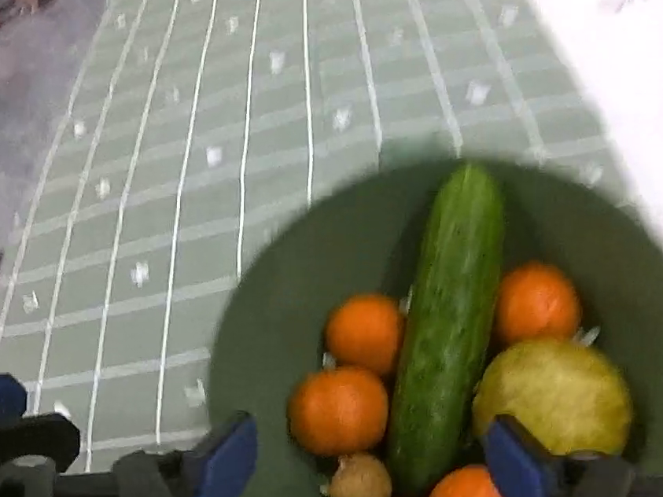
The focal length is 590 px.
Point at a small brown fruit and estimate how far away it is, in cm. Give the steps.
Pixel: (361, 487)
Opposite edges: (328, 495), (390, 481)
Size in the image = sqrt((390 - 328)^2 + (495 - 481)^2) = 64 px
True size: about 2.6 cm
Distance = focal length * true size / size in the image = 590 * 2.6 / 64 = 24.0 cm
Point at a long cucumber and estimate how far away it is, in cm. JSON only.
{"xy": [450, 322], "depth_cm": 24.7}
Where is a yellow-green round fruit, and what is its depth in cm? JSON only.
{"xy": [556, 397], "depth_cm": 21.5}
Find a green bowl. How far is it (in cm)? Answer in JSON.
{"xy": [642, 259], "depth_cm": 22.7}
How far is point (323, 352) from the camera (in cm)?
29.6
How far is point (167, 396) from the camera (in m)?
0.319
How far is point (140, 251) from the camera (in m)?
0.384
